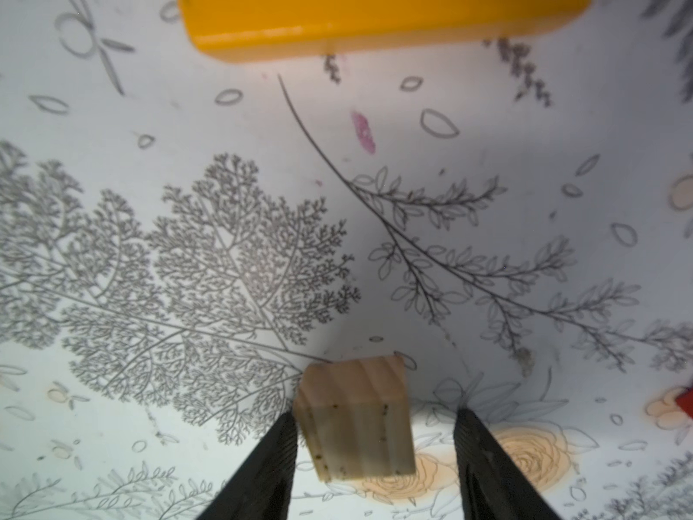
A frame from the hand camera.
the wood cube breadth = 31 mm
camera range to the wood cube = 79 mm
